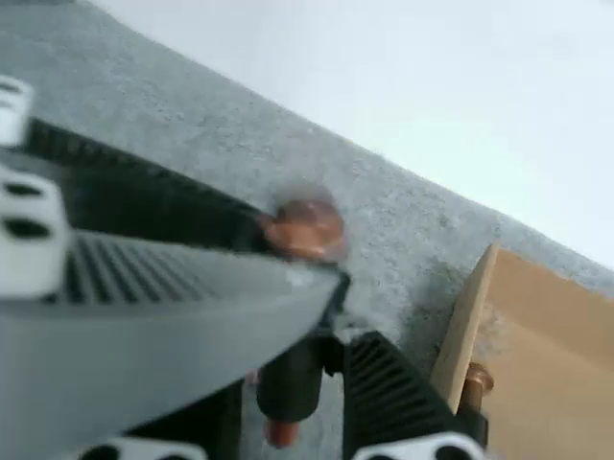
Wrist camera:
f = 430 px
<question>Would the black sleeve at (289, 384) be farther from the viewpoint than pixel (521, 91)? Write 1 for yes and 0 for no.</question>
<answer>0</answer>
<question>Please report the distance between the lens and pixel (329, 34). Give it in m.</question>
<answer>0.489</answer>
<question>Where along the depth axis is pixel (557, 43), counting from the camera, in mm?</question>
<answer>390</answer>
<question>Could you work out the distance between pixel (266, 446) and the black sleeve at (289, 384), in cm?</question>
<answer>10.1</answer>
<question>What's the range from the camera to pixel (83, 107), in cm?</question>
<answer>41.7</answer>
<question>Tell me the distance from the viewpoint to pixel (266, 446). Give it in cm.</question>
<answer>19.8</answer>
